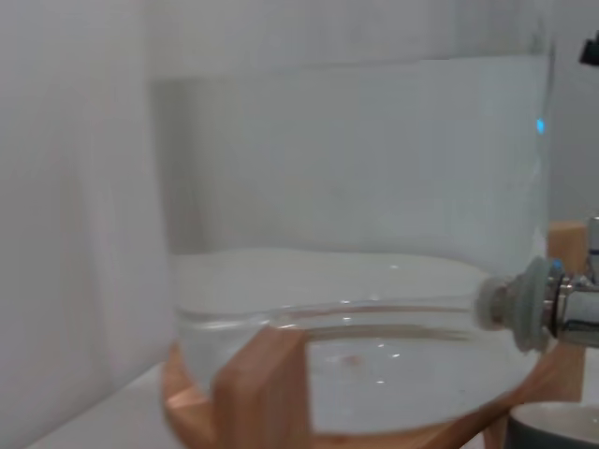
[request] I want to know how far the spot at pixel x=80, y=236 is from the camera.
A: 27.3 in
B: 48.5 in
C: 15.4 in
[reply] C
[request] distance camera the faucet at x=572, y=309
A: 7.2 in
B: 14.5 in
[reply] A
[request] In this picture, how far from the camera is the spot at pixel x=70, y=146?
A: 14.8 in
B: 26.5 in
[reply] A
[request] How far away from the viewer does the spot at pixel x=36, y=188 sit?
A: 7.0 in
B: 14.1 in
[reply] B
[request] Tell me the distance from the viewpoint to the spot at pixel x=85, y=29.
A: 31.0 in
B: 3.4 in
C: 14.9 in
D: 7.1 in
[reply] C
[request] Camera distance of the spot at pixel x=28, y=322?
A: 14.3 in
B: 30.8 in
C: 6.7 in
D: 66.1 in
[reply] A
